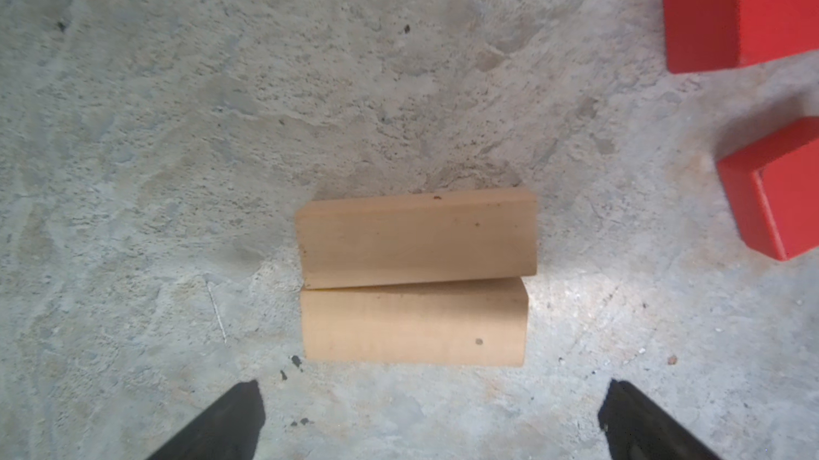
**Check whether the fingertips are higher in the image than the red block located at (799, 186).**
nope

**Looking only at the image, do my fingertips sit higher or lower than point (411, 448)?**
higher

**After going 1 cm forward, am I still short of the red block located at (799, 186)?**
yep

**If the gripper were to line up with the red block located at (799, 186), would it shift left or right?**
right

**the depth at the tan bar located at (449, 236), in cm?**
~11 cm

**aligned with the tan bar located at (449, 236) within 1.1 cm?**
nope

